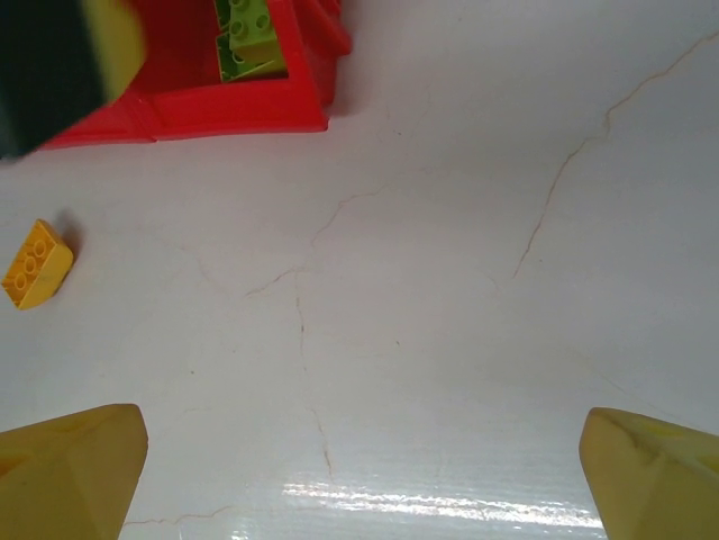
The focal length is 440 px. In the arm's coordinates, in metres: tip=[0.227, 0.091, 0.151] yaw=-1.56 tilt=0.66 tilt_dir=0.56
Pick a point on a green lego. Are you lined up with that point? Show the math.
Green lego: at (253, 36)
Spot straight below the gripper: (466, 357)
Gap right in the picture ≈ -0.104 m
Gap up in the picture ≈ 0.170 m
Picture right, in the arm's axes = (cos(yaw), sin(yaw)) = (cos(-1.56), sin(-1.56)) = (0.011, -1.000)
Picture up, in the arm's axes = (-sin(yaw), cos(yaw)) = (1.000, 0.011)
Move = gap right · picture right + gap up · picture up = -0.104 · (0.011, -1.000) + 0.170 · (1.000, 0.011) = (0.169, 0.106) m
New position = tip + move = (0.227, 0.091) + (0.169, 0.106) = (0.396, 0.197) m
Length of the move = √(0.169² + 0.106²) = 0.199 m
Lined up (within 0.02 m)? 0.199 ≥ 0.02, so no
